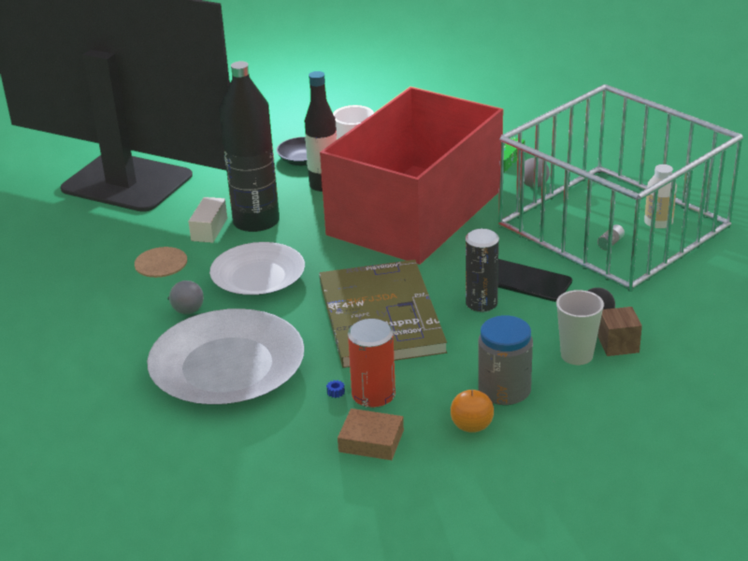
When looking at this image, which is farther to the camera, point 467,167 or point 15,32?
point 15,32

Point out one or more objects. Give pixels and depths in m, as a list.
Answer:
- coaster (161, 262): 2.244 m
- monitor (120, 88): 2.362 m

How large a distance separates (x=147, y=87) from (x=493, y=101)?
0.781m

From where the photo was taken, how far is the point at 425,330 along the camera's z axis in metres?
2.014

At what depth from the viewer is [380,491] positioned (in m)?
1.745

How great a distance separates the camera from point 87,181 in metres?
2.486

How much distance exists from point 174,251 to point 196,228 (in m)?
0.059

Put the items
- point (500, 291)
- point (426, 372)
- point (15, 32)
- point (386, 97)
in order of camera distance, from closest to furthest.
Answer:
point (426, 372) < point (500, 291) < point (15, 32) < point (386, 97)

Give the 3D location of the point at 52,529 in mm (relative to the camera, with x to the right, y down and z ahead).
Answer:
(-432, 335, 1709)

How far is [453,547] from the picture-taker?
1.652 metres

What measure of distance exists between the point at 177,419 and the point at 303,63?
127.0 centimetres

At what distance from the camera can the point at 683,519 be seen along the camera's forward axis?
1.678m

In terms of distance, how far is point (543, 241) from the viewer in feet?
7.328

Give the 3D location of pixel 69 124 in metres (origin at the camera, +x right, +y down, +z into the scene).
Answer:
(-0.594, -0.304, 2.477)

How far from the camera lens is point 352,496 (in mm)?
1740

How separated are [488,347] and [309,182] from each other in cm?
72.8

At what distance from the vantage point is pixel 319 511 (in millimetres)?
1717

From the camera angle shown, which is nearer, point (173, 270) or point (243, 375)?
point (243, 375)
